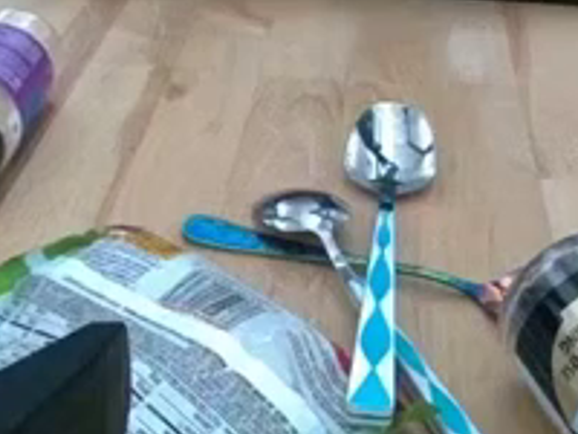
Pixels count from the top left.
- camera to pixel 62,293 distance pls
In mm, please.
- 301 mm
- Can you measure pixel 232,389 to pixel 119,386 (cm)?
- 16 cm
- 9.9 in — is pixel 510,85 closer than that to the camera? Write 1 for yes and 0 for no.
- 0
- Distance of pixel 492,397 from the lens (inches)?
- 12 in
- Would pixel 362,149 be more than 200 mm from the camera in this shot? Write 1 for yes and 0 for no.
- 1
